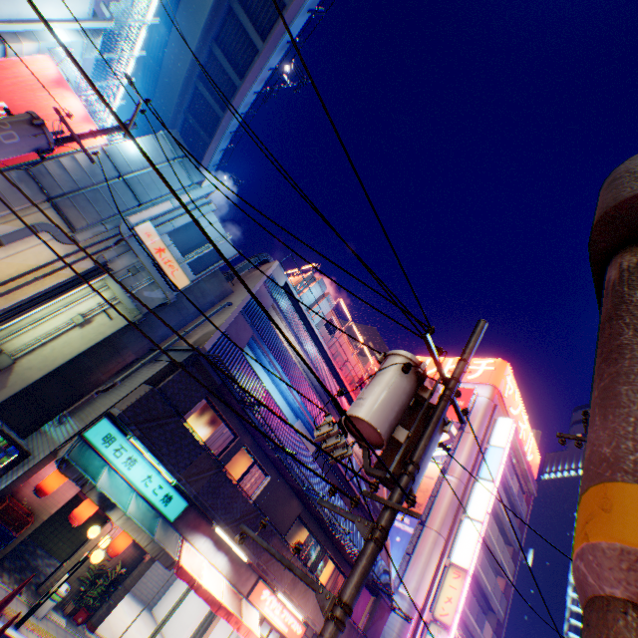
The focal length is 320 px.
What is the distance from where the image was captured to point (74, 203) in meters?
11.0

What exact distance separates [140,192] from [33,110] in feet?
12.2

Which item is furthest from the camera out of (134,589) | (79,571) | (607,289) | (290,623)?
(134,589)

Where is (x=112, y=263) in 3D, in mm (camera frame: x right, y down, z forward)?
(-7786, -2083, 12008)

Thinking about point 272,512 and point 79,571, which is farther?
point 272,512

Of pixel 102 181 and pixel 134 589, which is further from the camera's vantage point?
pixel 134 589

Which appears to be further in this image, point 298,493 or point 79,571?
point 298,493

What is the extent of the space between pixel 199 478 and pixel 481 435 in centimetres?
2624

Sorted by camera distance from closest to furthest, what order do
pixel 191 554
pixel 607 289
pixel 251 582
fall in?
pixel 607 289 < pixel 191 554 < pixel 251 582

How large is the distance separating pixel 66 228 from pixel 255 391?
897cm

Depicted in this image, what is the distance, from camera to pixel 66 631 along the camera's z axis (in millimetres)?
8758

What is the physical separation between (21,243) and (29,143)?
4053 millimetres

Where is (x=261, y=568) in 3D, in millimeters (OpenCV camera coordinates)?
(-2179, 9492, 12125)

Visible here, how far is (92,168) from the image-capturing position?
37.4 ft

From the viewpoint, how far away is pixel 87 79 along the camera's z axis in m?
2.66

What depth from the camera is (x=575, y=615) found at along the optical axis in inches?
2073

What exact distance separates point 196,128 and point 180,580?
3400 cm

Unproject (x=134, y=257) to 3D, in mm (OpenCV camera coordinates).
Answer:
(-7260, -2407, 12523)

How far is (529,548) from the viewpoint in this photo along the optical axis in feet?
206

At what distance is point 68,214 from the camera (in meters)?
10.8

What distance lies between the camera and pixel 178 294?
1606cm

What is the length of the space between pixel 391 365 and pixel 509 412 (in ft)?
114

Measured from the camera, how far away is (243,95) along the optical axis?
83.6ft
